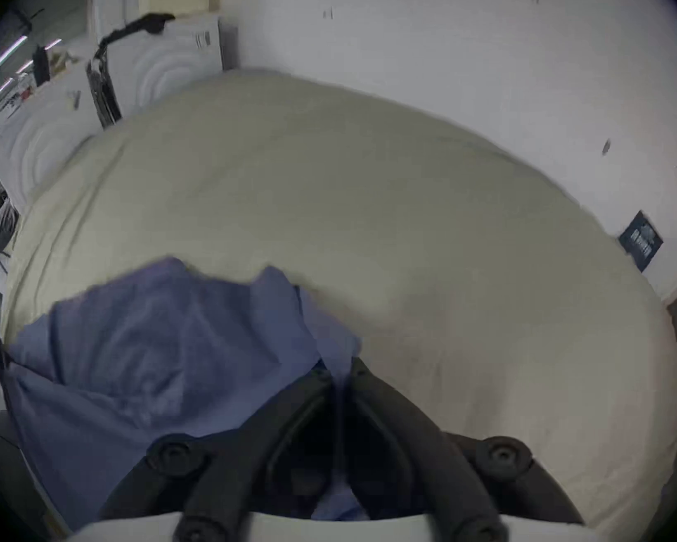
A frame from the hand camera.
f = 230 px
Question: Please verify whether the lens is less than 10 inches from the surface at [501, 98].
Answer: no

Question: Who's closer to the camera, the surface at [298, 237] or the surface at [526, 210]?
Answer: surface at [298, 237]

Question: in the picture how much farther away the surface at [271, 203] is than the surface at [277, 355]
(in inches)
Answer: 4.2

Question: Compute the norm of the vector from the surface at [526, 210] to the surface at [373, 282]. (in inches)
Answer: 13.3

Question: Tell me the distance from the viewpoint to the surface at [373, 282]. (in inches)
Answer: 8.6

Question: How much distance separates the camera from the surface at [402, 203] (inches)?
Answer: 11.3

